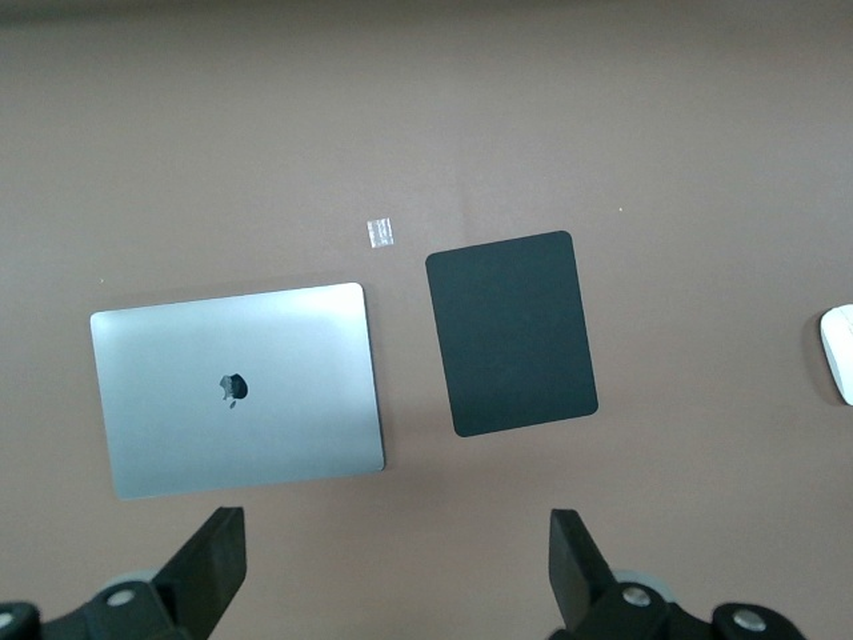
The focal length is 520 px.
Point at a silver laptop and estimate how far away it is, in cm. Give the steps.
Position in the image: (244, 390)
Edges: (102, 407), (373, 376)
Apparent size = √((373 − 102)² + (407 − 376)²) = 273 px
Real size ≈ 30.4 cm
Depth = focal length × real size ÷ apparent size = 520 × 30.4 ÷ 273 = 57.9 cm
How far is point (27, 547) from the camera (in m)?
0.589
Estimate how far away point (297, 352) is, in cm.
56.7
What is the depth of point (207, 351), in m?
0.567
